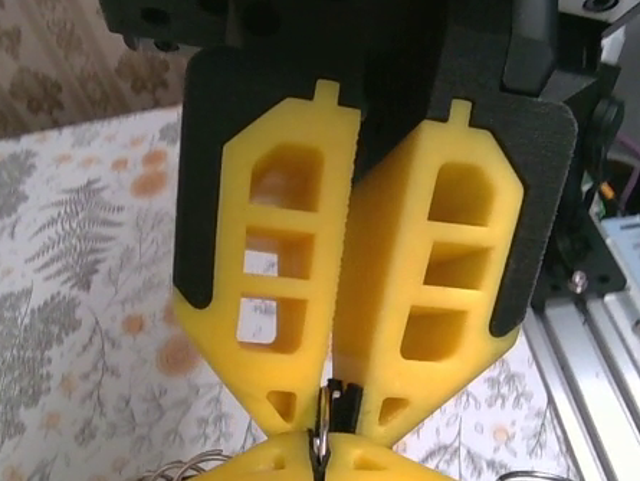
The range from the camera to the spot at pixel x=501, y=473 is 13.3 inches.
Measured from the camera, the spot at pixel x=58, y=234 is 21.5 inches away.
Out of the spot at pixel x=554, y=124 and the spot at pixel x=587, y=133, the one further from the camera is the spot at pixel x=587, y=133.
